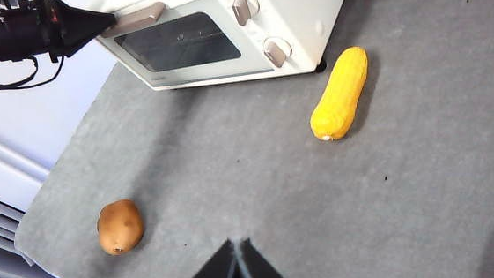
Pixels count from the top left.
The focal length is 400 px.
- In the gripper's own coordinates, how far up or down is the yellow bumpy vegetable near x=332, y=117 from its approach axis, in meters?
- Down: 0.032m.
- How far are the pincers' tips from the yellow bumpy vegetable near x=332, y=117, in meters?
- 0.337m.
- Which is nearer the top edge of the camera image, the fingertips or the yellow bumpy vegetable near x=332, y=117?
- The yellow bumpy vegetable near x=332, y=117.
